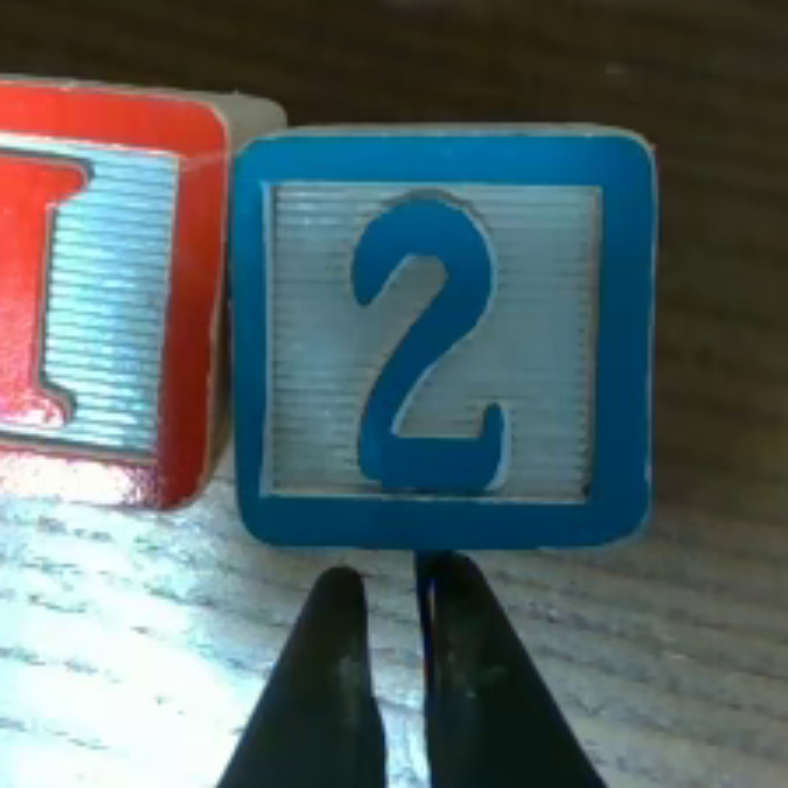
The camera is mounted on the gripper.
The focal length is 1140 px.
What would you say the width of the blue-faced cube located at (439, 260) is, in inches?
1.2 inches

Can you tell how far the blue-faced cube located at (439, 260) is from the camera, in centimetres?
8.0 centimetres

